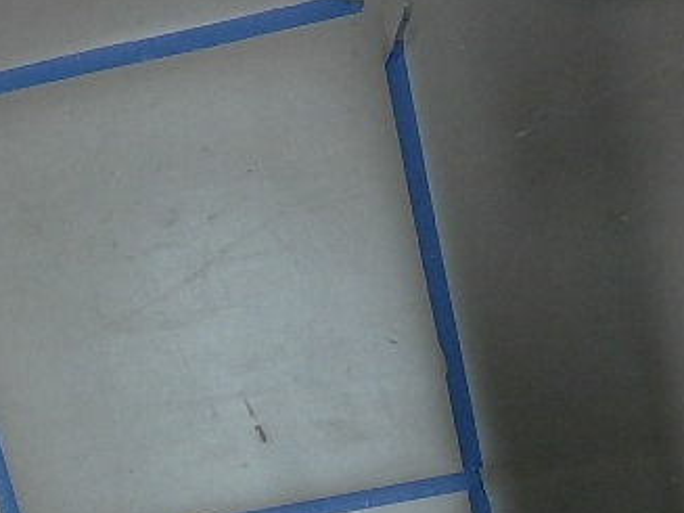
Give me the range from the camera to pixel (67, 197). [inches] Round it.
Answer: 19 inches
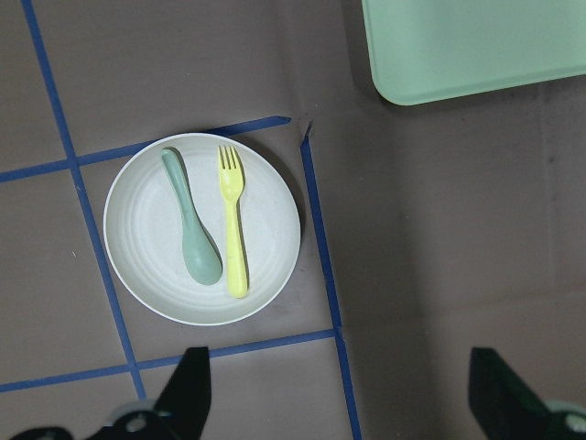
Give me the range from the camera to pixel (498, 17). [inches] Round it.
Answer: 16 inches
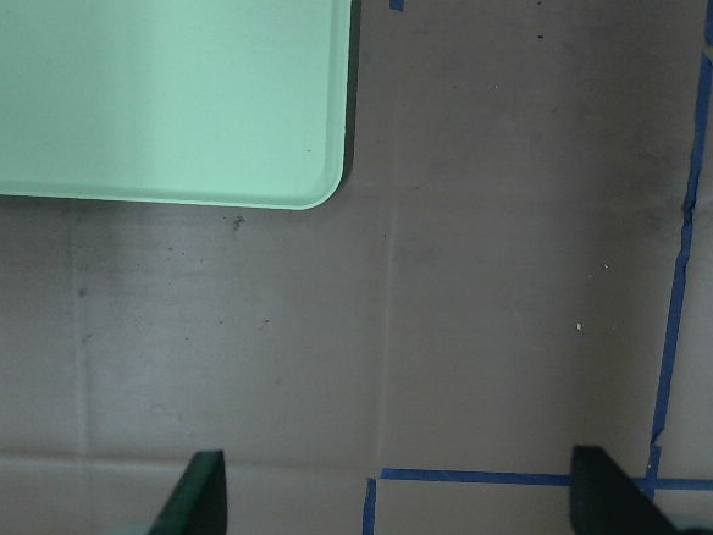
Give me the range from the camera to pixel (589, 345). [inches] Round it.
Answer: 18 inches
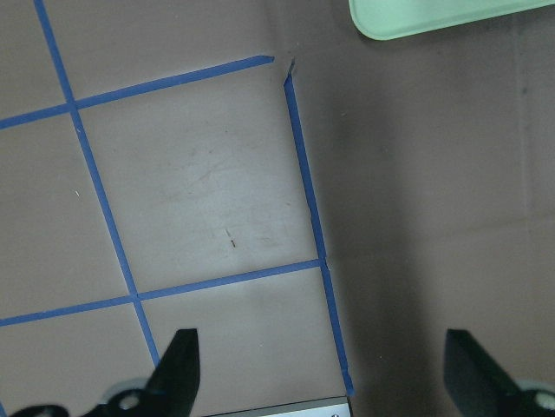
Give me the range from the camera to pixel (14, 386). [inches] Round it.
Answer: 22 inches
